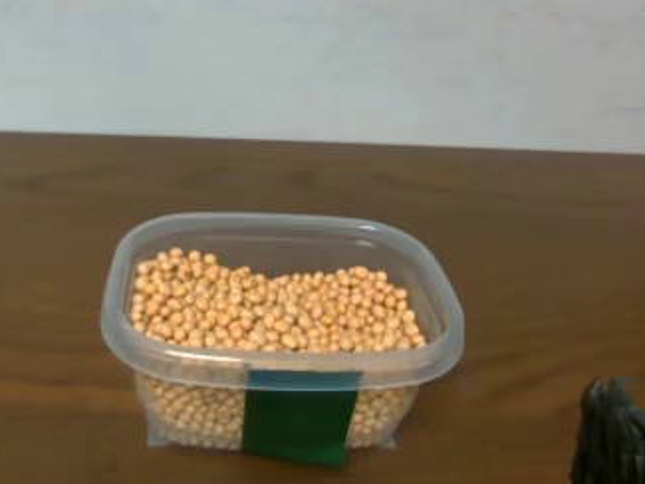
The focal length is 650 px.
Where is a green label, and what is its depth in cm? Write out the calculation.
Position in the image: (294, 419)
Edge pixels: (247, 409), (350, 419)
Apparent size = √((350 - 247)² + (419 - 409)²) = 103 px
Physical size ≈ 4.5 cm
Distance = focal length · physical size / apparent size = 650 · 4.5 / 103 = 28.4 cm
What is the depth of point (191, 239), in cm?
34.6
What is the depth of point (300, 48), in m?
0.580
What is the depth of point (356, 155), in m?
0.609
